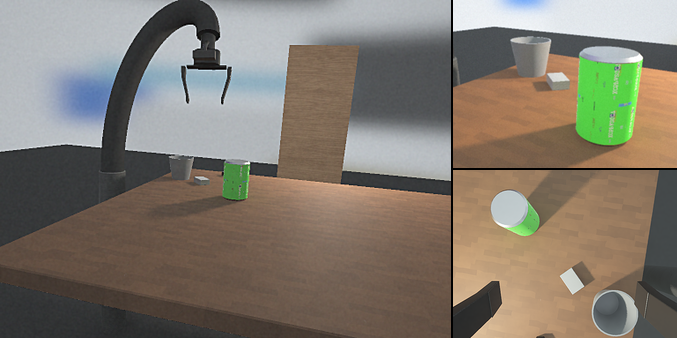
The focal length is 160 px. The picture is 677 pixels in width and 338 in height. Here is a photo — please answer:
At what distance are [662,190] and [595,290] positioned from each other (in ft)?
3.081

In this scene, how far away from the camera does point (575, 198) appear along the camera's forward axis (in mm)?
402

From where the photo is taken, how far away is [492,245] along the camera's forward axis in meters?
0.408

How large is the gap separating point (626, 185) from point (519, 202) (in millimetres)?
270

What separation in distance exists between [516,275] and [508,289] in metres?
0.041

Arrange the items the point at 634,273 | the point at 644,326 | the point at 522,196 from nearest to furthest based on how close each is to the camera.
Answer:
1. the point at 522,196
2. the point at 634,273
3. the point at 644,326

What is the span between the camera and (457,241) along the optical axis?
0.414 metres

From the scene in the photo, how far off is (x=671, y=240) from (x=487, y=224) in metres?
1.026

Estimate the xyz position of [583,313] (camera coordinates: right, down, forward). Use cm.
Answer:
(4.5, 14.7, 39.0)

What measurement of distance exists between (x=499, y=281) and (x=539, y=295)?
0.349ft

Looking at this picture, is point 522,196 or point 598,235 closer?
point 522,196

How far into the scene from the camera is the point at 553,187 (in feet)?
1.333

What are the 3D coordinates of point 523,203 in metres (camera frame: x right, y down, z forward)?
(-0.077, -0.094, 0.295)

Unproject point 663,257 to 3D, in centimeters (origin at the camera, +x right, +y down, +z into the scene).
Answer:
(60.7, 1.8, 97.2)

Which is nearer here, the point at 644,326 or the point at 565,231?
the point at 565,231

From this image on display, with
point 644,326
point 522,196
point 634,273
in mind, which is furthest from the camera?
point 644,326

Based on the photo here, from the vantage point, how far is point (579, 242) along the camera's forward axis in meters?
0.397

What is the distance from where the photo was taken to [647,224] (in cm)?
39.0

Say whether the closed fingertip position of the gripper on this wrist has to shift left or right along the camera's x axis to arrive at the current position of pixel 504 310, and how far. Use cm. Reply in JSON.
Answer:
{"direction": "left", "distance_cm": 15.5}

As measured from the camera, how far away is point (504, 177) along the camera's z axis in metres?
0.414

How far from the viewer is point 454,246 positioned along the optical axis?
0.414m

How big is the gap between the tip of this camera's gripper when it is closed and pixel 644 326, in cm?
105.1

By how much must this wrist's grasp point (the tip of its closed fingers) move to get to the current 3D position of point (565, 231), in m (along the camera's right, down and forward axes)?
(-0.002, -0.087, 0.276)

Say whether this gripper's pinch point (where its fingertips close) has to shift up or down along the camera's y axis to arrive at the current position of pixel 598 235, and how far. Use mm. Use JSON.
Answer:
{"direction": "up", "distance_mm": 76}

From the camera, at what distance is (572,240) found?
398 mm

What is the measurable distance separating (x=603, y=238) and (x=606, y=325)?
20.0cm

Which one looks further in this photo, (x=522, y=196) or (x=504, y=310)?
(x=504, y=310)
